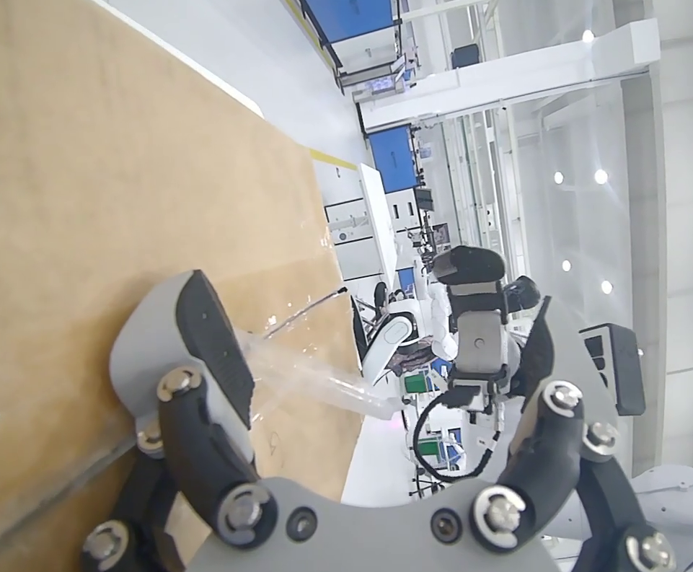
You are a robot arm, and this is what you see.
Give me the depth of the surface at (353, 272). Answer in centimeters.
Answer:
331 centimeters
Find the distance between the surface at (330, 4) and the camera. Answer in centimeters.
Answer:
371 centimeters
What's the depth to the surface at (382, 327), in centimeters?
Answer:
207 centimeters
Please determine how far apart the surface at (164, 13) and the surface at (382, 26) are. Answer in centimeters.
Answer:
393 centimeters
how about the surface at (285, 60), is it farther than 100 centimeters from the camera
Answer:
Yep
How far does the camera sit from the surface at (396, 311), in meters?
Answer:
2.05 meters
